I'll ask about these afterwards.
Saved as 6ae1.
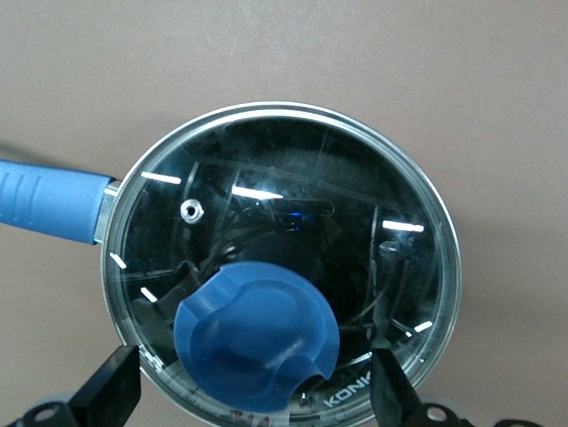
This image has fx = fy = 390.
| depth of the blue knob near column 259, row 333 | 145 mm |
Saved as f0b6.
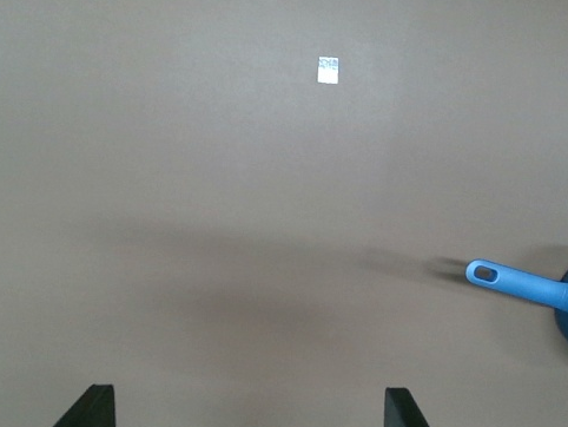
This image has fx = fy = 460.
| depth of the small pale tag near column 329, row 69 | 569 mm |
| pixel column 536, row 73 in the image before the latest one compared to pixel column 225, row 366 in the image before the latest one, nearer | pixel column 225, row 366 in the image before the latest one |
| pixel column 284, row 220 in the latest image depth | 600 mm |
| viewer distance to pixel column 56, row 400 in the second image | 638 mm |
